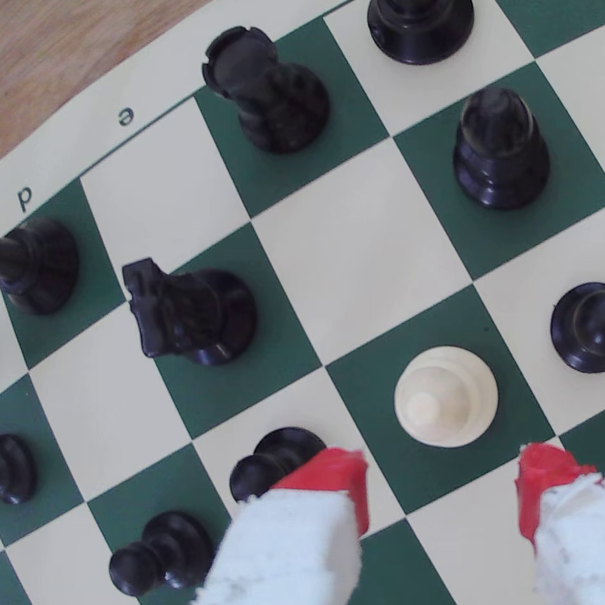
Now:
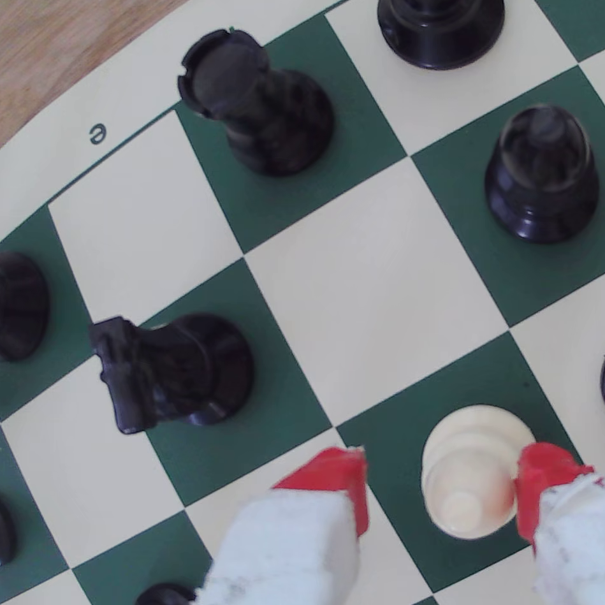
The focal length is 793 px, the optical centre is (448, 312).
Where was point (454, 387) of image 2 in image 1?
[426, 331]
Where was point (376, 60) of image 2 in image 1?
[365, 56]
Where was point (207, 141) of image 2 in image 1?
[221, 123]
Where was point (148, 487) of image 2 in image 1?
[160, 421]
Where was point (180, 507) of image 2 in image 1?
[188, 439]
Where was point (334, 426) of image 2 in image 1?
[324, 365]
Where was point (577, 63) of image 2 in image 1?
[534, 59]
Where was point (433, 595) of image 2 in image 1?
[406, 517]
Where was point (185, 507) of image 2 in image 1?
[192, 439]
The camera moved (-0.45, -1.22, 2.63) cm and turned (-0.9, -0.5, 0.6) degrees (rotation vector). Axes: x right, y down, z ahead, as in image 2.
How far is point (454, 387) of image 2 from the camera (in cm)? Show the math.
In image 1: (426, 331)
Lens distortion: small
Corrected for the turn = (426, 331) rotated by (0.9, 0.5, -0.6) degrees = (433, 319)
Shift in y = 319 - 387 = -68 px
Pixels from centre = 319 - 312 = 7 px
Depth = (focal length * move down - pixels from centre * move ahead) / shift = (793 * (-1.22) - 7 * 2.63) / (-68) = (-967.46 - 18.41) / (-68) = -985.87 / (-68) = 14.5 cm
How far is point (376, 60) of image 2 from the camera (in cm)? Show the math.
In image 1: (365, 56)
Lens distortion: too large to triangulate
Estimated depth ~ 14.6 cm
